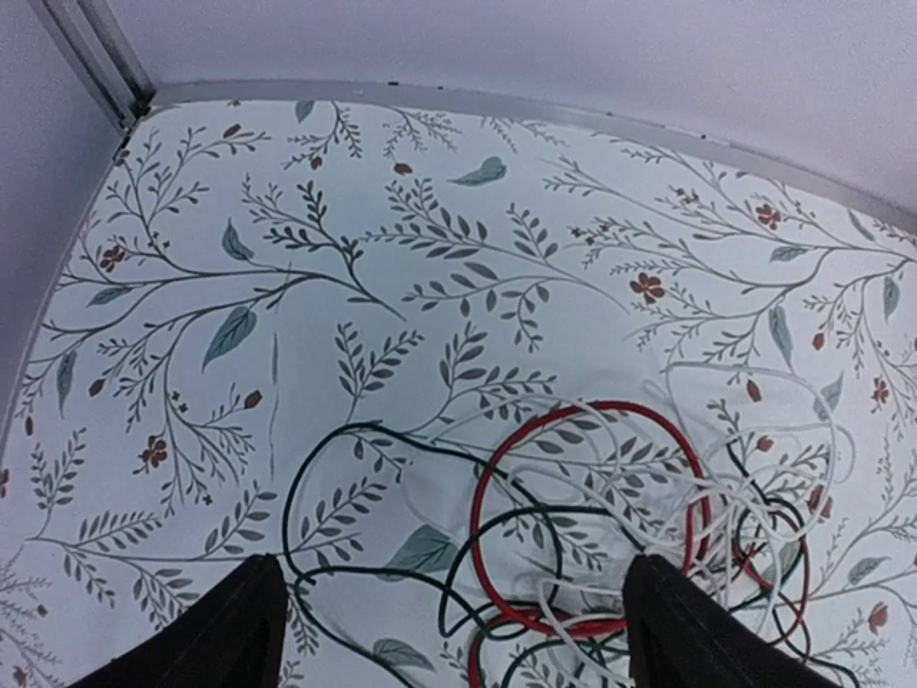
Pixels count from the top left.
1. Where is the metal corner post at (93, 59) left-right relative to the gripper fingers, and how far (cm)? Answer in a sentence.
Measured left/right from the fingertips, the metal corner post at (93, 59) sits 24.0 cm left.
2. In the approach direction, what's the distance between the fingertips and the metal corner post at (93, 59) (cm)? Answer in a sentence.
To be level with the metal corner post at (93, 59), the gripper must still advance 22.0 cm.
